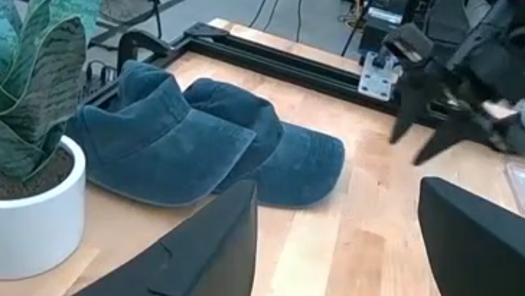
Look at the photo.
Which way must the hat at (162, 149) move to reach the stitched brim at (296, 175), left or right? right
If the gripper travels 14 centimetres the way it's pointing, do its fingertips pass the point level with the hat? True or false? false
